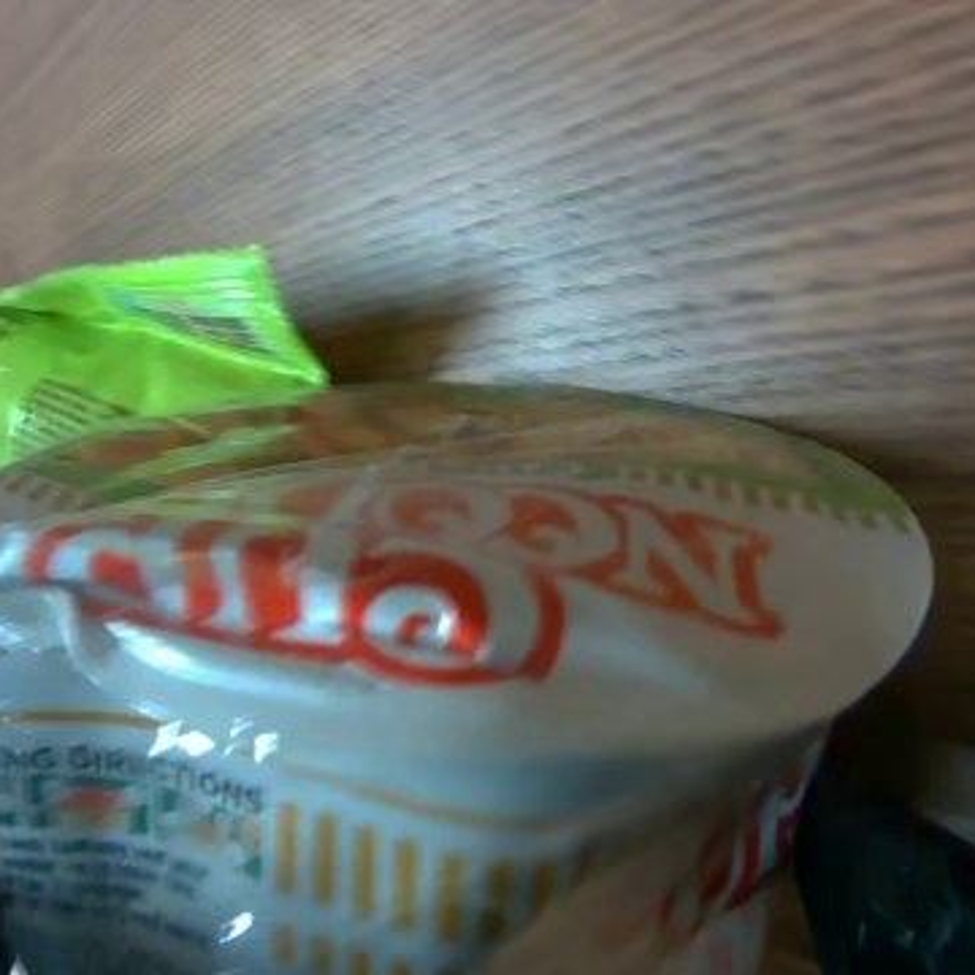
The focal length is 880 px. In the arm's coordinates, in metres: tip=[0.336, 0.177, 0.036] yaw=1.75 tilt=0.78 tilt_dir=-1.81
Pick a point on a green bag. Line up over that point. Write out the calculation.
Green bag: pixel (82, 350)
Where the gripper would land: (418, 806)
Error right in the image ~ -0.109 m
Error up in the image ~ 0.049 m
Image right, in the arm's axes = (cos(yaw), sin(yaw)) = (cos(1.75), sin(1.75)) = (-0.178, 0.984)
Image up, in the arm's axes = (-sin(yaw), cos(yaw)) = (-0.984, -0.178)
Move = error right * image right + error up * image up = -0.109 * (-0.178, 0.984) + 0.049 * (-0.984, -0.178) = (-0.029, -0.116) m
New position = tip + move = (0.336, 0.177) + (-0.029, -0.116) = (0.307, 0.061) m
Distance to move = sqrt((-0.029)**2 + (-0.116)**2) = 0.120 m
Lined up to begin with (within 0.02 m)? 0.120 >= 0.02, so no
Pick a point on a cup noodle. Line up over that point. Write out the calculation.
Cup noodle: pixel (383, 664)
Where the gripper would land: (418, 806)
Error right in the image ~ 0.018 m (as if seen from straight overhead; perspective puts the point's pixel left of the landing spot)
Error up in the image ~ 0.026 m
Image right, in the arm's axes = (cos(yaw), sin(yaw)) = (cos(1.75), sin(1.75)) = (-0.178, 0.984)
Image up, in the arm's axes = (-sin(yaw), cos(yaw)) = (-0.984, -0.178)
Move = error right * image right + error up * image up = 0.018 * (-0.178, 0.984) + 0.026 * (-0.984, -0.178) = (-0.029, 0.013) m
New position = tip + move = (0.336, 0.177) + (-0.029, 0.013) = (0.307, 0.190) m
Distance to move = sqrt((-0.029)**2 + 0.013**2) = 0.032 m
Lined up to begin with (within 0.02 m)? 0.032 >= 0.02, so no
